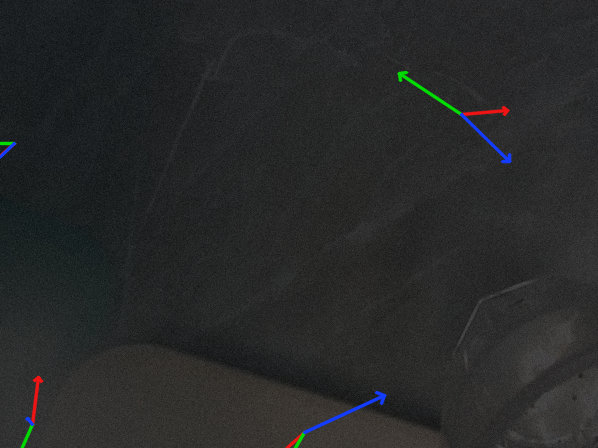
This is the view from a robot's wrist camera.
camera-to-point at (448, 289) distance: 22 centimeters
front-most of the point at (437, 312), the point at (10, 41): the point at (437, 312)
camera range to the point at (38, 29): 27 centimeters
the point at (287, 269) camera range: 24 centimeters
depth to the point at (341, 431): 22 centimeters
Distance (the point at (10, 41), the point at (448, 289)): 23 centimeters
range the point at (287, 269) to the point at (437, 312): 7 centimeters
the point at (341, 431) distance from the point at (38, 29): 22 centimeters
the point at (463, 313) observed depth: 22 centimeters
